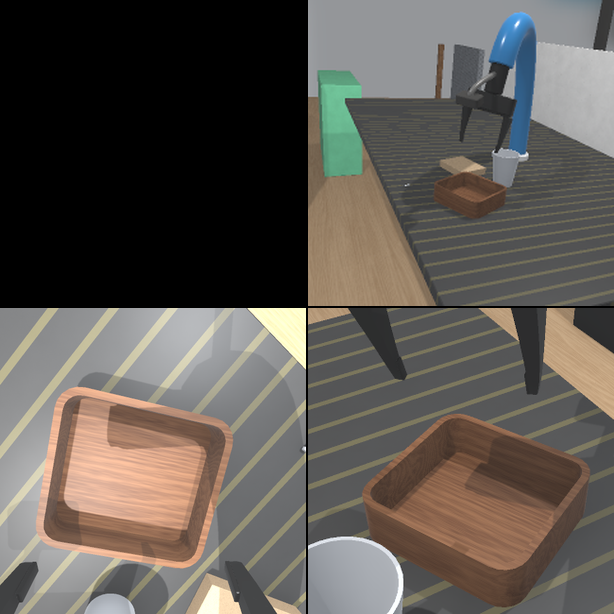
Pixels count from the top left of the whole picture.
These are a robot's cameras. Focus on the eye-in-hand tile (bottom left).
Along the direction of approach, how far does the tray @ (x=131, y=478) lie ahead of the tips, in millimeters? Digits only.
152

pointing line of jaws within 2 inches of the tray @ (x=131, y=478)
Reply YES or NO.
YES

